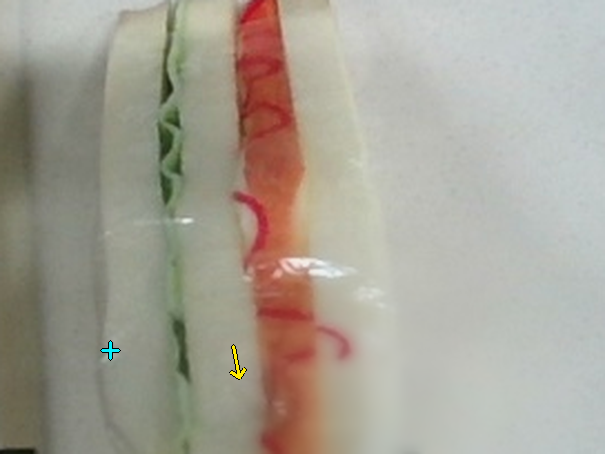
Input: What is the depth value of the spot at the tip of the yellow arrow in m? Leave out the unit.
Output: 0.137
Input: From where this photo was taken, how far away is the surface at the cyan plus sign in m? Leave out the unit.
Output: 0.142
